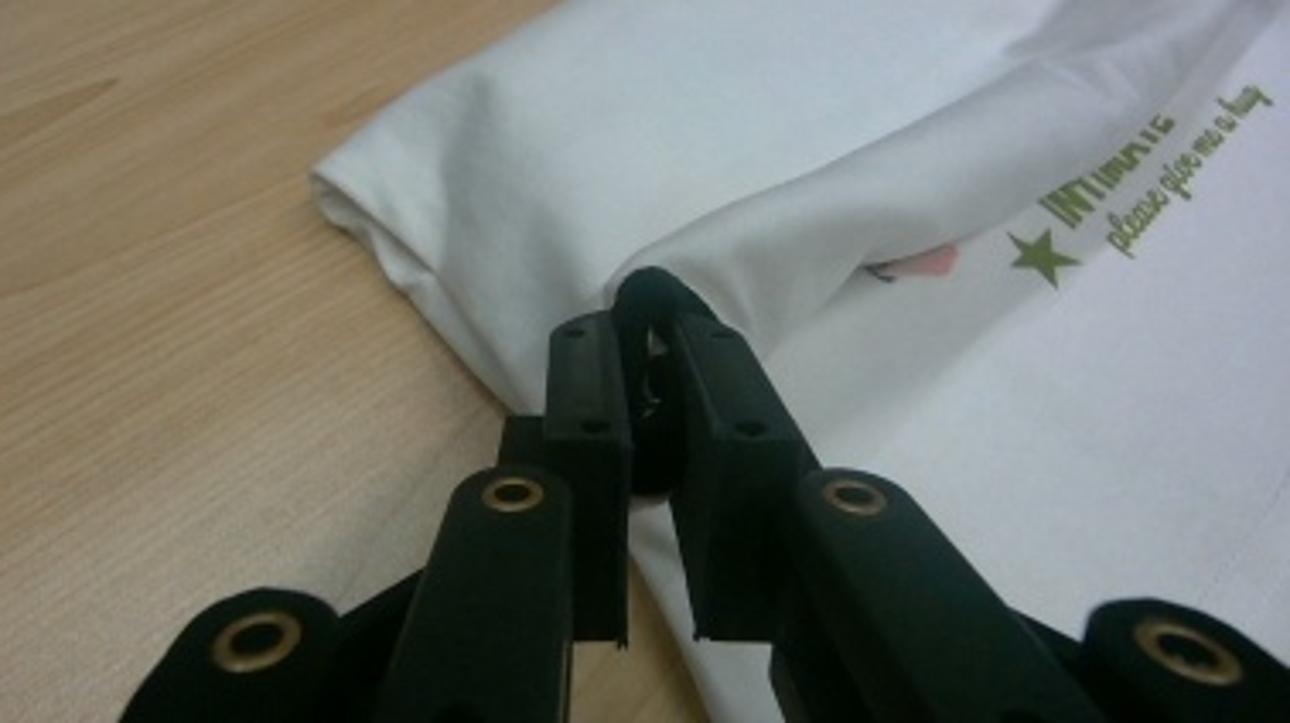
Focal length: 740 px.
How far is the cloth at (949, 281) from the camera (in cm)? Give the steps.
True span ≈ 20.8 cm
Endpoints: (394, 281), (1260, 281)
Apparent span = 1260 − 394 = 866 px
Depth = focal length × true span ÷ apparent span = 740 × 20.8 ÷ 866 = 17.8 cm
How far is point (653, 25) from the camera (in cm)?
19.5
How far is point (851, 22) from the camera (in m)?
0.21
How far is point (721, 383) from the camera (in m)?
0.09
